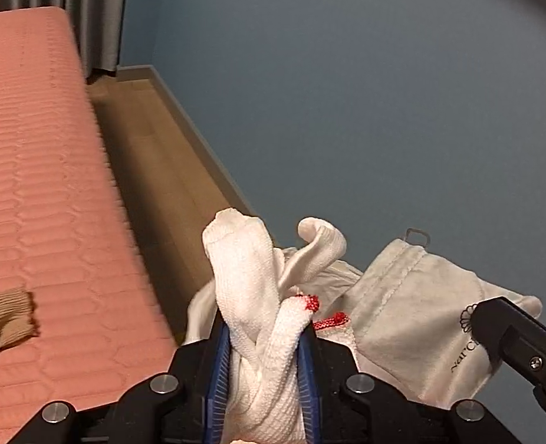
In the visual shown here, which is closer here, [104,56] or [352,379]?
[352,379]

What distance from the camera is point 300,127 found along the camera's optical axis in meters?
0.85

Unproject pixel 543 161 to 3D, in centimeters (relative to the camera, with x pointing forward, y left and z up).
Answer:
(42.2, -40.0, 8.8)

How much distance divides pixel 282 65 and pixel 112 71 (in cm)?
110.1

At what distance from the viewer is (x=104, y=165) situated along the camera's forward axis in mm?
446

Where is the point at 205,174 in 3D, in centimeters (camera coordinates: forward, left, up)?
(124.3, 23.4, 16.4)

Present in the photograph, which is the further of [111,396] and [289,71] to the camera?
[289,71]

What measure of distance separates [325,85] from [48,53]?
0.62 meters

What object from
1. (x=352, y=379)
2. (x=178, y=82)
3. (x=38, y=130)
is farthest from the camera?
(x=178, y=82)

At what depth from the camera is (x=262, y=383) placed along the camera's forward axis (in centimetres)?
10.4

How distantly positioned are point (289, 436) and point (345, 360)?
0.04 m

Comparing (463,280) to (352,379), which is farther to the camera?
(463,280)

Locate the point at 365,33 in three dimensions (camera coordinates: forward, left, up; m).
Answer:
(0.626, -0.181, 0.367)

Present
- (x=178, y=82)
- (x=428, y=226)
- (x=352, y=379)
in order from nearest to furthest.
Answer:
(x=352, y=379) < (x=428, y=226) < (x=178, y=82)

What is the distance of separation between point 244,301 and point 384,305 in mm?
79

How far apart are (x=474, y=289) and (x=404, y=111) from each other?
532 mm

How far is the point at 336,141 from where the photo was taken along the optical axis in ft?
2.52

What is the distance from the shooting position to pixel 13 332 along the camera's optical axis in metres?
0.24

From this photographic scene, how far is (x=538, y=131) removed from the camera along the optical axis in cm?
41.7

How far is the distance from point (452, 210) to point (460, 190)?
0.132ft

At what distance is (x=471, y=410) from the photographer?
0.220ft

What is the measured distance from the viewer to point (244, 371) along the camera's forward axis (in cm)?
10.7

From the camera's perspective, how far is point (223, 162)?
1.19 metres
